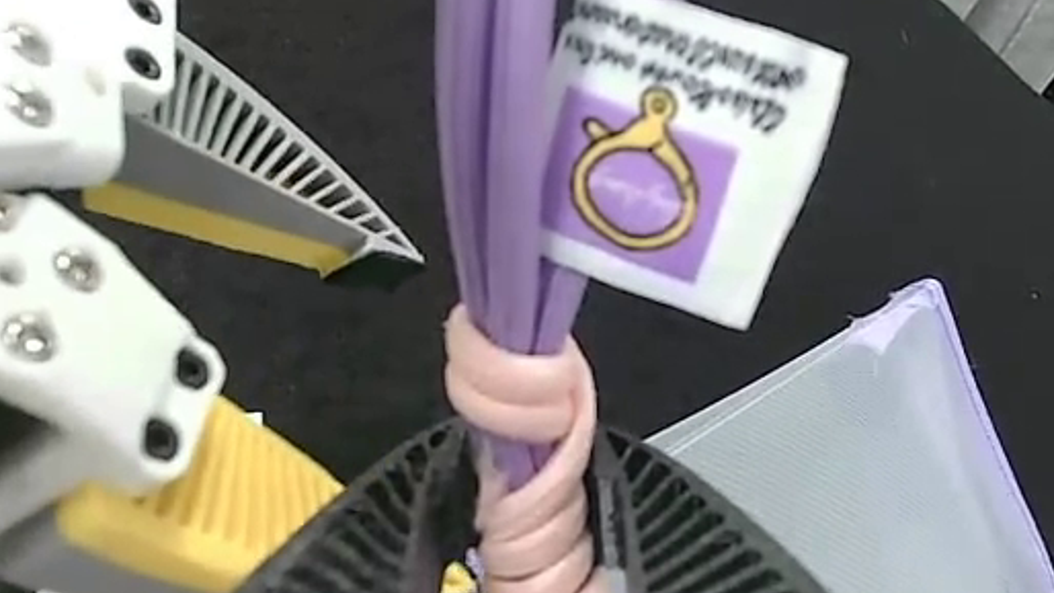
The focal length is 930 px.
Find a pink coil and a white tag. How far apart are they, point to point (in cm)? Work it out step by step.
Pink coil: at (540, 573), depth ≈ 12.0 cm
White tag: at (681, 134), depth ≈ 9.5 cm
Offset across the image ≈ 5.5 cm
Depth offset = 12.0 − 9.5 = 2.5 cm
Total distance = √(offset across the image² + depth offset²) = √(5.5² + 2.5²) = 6.0 cm
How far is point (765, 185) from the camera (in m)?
0.095
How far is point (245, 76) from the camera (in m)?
0.295
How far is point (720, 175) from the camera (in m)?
0.096
